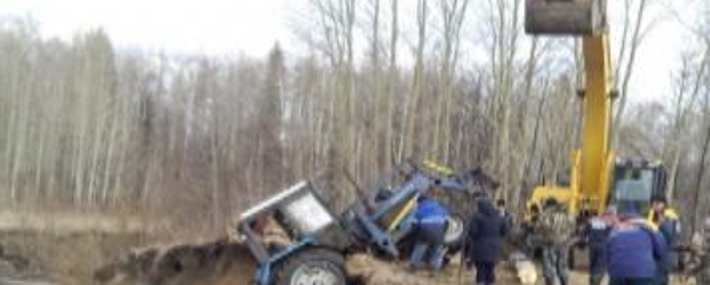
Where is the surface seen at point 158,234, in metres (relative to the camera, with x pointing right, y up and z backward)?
(-6.07, -2.84, -31.54)

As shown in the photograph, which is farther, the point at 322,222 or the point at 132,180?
the point at 132,180

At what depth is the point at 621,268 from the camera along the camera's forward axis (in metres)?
10.0

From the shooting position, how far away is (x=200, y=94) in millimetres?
70902

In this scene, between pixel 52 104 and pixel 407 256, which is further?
pixel 52 104

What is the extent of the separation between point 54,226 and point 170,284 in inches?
605

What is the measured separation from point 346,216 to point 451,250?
8.71 feet

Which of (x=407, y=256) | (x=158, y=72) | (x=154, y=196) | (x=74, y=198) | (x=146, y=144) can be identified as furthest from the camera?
(x=158, y=72)

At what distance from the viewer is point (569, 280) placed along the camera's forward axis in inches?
631

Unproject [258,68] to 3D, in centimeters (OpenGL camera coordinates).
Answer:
(-664, 506, -7045)

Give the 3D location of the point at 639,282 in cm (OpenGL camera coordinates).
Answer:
(281, -138, -999)

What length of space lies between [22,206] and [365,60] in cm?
1717

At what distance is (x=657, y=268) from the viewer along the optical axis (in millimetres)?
10267

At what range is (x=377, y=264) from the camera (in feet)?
47.7

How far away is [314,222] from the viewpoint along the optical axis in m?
13.4

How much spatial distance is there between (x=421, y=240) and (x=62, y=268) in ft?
60.2

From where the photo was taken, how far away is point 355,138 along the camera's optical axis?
3607 cm

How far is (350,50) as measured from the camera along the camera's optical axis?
28674 millimetres

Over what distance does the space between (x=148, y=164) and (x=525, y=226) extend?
4316cm

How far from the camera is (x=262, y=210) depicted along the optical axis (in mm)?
13166

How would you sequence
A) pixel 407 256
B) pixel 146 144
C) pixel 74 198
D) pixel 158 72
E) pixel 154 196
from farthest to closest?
pixel 158 72 → pixel 146 144 → pixel 74 198 → pixel 154 196 → pixel 407 256

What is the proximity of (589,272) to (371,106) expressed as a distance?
16383 mm

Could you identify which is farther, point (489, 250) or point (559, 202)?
point (559, 202)
